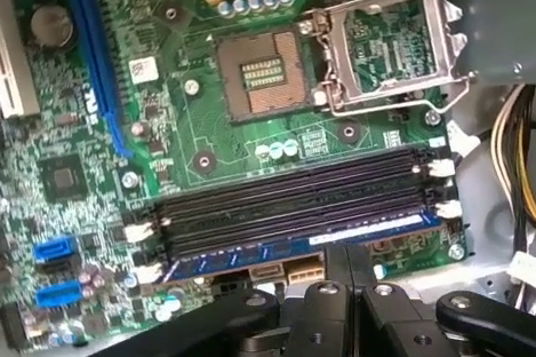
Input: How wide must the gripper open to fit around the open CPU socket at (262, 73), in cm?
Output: Close to 4.0 cm.
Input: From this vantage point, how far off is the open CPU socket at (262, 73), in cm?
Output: Somewhere near 22.7 cm.
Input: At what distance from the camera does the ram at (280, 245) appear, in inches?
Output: It's 8.6 in away.
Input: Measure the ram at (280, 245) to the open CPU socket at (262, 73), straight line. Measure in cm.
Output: About 8.5 cm.
